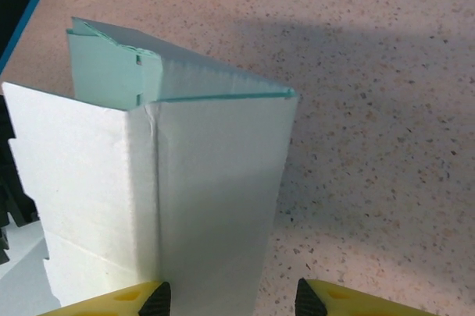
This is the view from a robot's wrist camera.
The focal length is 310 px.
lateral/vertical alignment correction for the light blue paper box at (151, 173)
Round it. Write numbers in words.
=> two centimetres to the left / four centimetres up
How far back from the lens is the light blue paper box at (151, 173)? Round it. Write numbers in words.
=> eight centimetres
